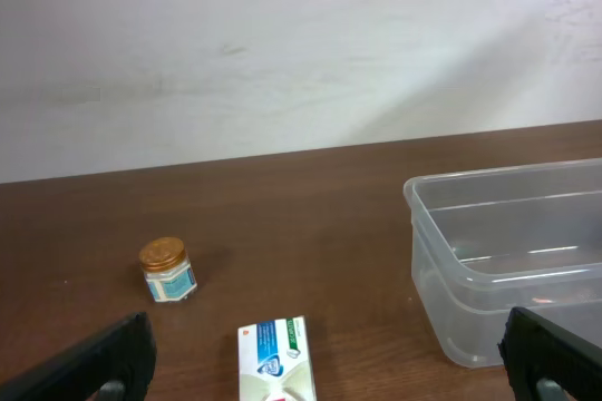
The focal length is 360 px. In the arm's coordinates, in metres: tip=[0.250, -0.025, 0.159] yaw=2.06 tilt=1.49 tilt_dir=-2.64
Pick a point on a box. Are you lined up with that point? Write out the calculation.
Box: at (275, 358)
Spot straight below the gripper: below the picture
Offset right in the picture ≈ -0.046 m
Offset up in the picture ≈ 0.095 m
Picture right, in the arm's axes = (cos(yaw), sin(yaw)) = (cos(2.06), sin(2.06)) = (-0.470, 0.883)
Picture up, in the arm's axes = (-sin(yaw), cos(yaw)) = (-0.883, -0.470)
Move = offset right × picture right + offset up × picture up = -0.046 × (-0.470, 0.883) + 0.095 × (-0.883, -0.470) = (-0.062, -0.085) m
New position = tip + move = (0.250, -0.025) + (-0.062, -0.085) = (0.188, -0.110) m
Distance to move = √((-0.062)² + (-0.085)²) = 0.105 m
Lined up (within 0.02 m)? 0.105 ≥ 0.02, so no
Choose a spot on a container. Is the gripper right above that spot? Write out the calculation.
Container: at (537, 235)
Spot straight below the gripper: below the picture
Offset right in the picture ≈ 0.188 m
Offset up in the picture ≈ 0.214 m
Picture right, in the arm's axes = (cos(yaw), sin(yaw)) = (cos(2.06), sin(2.06)) = (-0.470, 0.883)
Picture up, in the arm's axes = (-sin(yaw), cos(yaw)) = (-0.883, -0.470)
Move = offset right × picture right + offset up × picture up = 0.188 × (-0.470, 0.883) + 0.214 × (-0.883, -0.470) = (-0.277, 0.065) m
New position = tip + move = (0.250, -0.025) + (-0.277, 0.065) = (-0.027, 0.040) m
Distance to move = √((-0.277)² + 0.065²) = 0.285 m
Lined up (within 0.02 m)? 0.285 ≥ 0.02, so no
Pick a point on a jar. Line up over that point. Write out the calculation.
Jar: at (166, 266)
Spot straight below the gripper: below the picture
Offset right in the picture ≈ -0.153 m
Offset up in the picture ≈ 0.178 m
Picture right, in the arm's axes = (cos(yaw), sin(yaw)) = (cos(2.06), sin(2.06)) = (-0.470, 0.883)
Picture up, in the arm's axes = (-sin(yaw), cos(yaw)) = (-0.883, -0.470)
Move = offset right × picture right + offset up × picture up = -0.153 × (-0.470, 0.883) + 0.178 × (-0.883, -0.470) = (-0.085, -0.219) m
New position = tip + move = (0.250, -0.025) + (-0.085, -0.219) = (0.165, -0.244) m
Distance to move = √((-0.085)² + (-0.219)²) = 0.235 m
Lined up already (within 0.02 m)? 0.235 ≥ 0.02, so no
